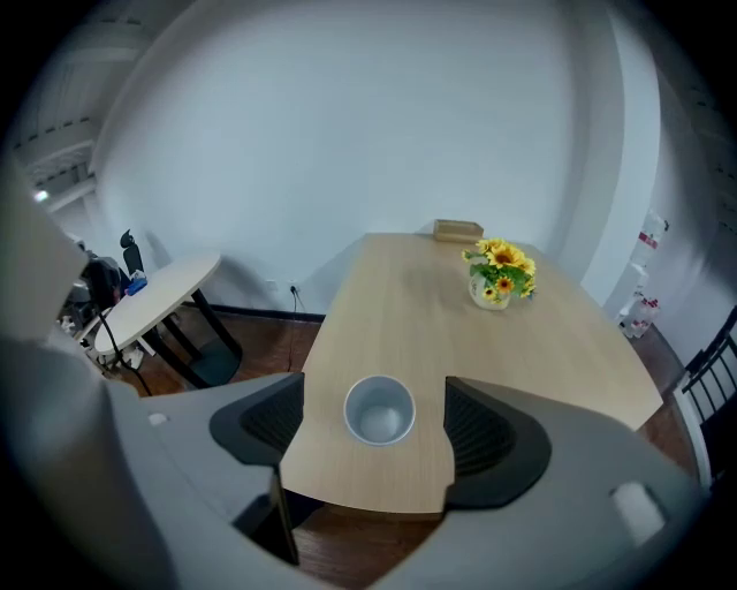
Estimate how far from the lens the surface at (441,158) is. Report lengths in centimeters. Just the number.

64.2

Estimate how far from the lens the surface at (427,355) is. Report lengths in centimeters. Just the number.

32.2

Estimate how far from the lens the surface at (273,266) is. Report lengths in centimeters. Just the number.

115.3

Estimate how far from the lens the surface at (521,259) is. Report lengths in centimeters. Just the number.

31.9

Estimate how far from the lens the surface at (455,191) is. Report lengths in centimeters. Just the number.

72.3

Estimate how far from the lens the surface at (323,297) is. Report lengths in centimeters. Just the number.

126.3

